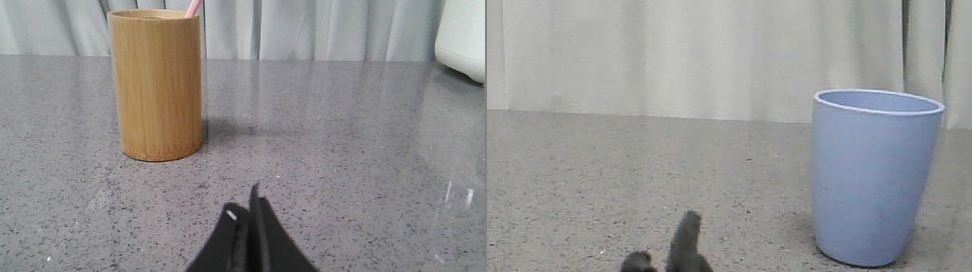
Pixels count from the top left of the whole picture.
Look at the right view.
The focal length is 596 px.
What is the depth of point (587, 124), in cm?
74.3
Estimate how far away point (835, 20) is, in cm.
76.0
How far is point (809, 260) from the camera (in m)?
0.40
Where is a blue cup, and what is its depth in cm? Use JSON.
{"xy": [877, 179], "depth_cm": 36.2}
